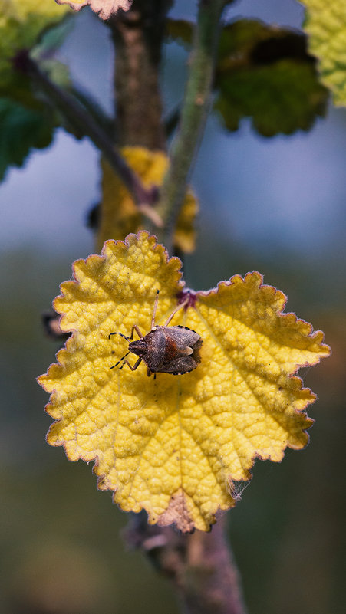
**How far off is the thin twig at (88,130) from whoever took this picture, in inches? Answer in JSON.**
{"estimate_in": 6.5}

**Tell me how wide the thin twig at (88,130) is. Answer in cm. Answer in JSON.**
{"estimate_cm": 0.3}

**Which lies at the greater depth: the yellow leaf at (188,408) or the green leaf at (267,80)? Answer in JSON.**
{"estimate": "green leaf"}

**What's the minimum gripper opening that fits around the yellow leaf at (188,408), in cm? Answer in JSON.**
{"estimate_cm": 4.5}

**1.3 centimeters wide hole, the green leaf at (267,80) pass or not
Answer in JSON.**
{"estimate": false}

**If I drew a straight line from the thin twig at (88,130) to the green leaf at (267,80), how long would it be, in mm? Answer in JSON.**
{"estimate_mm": 57}

